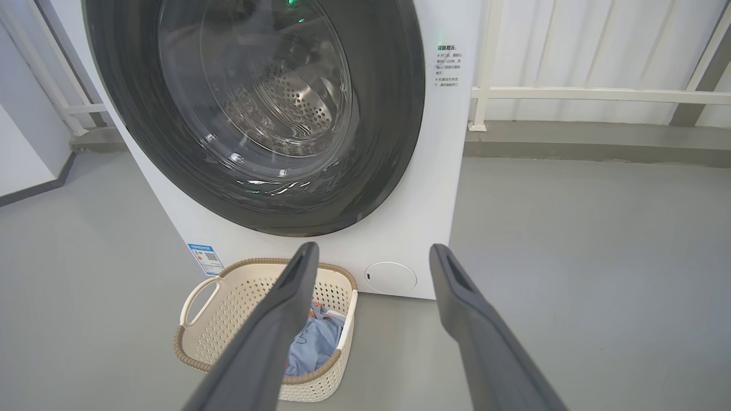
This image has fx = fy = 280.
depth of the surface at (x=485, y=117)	1243 mm.
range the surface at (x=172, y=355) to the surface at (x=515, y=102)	1421 mm.
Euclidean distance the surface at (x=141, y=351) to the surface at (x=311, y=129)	578 mm.
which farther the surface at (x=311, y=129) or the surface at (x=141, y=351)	The surface at (x=141, y=351).
